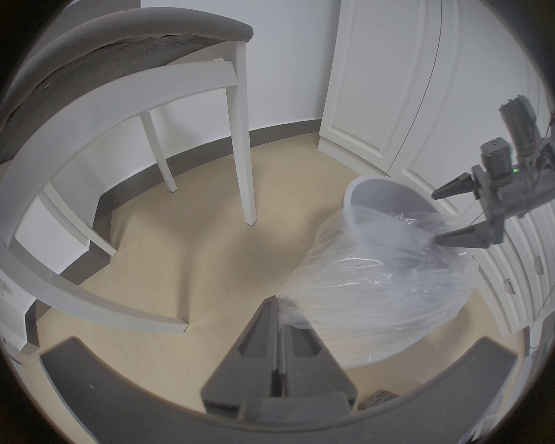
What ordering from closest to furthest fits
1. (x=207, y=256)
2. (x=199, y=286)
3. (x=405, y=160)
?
1. (x=199, y=286)
2. (x=207, y=256)
3. (x=405, y=160)

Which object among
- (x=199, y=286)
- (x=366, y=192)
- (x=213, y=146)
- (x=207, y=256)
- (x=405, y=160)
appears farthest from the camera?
(x=213, y=146)

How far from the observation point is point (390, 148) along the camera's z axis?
467mm

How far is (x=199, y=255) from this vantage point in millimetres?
376

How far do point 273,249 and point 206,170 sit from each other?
0.479 m

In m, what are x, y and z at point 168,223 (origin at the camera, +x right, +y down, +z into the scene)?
(-0.363, 0.004, 0.432)

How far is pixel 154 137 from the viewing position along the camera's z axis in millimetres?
349

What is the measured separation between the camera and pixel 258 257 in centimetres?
38.7

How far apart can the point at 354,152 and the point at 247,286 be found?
0.695m

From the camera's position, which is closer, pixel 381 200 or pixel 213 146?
pixel 381 200

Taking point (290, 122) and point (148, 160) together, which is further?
point (290, 122)

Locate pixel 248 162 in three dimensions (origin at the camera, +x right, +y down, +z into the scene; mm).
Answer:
(-59, -125, 296)

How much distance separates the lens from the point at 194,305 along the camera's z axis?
0.298m

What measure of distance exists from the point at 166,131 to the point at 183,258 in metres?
0.488

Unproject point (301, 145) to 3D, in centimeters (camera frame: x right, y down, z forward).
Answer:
(13.9, -43.9, 80.0)

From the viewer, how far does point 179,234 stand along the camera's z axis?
1.347 feet

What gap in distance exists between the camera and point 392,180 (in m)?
0.229

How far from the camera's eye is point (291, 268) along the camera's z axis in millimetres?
374

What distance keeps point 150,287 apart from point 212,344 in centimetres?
22.6

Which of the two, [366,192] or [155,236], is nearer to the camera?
[366,192]

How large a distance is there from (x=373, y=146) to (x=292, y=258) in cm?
57.1

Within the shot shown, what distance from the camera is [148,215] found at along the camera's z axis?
44.4cm

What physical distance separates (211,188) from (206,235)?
0.705 ft
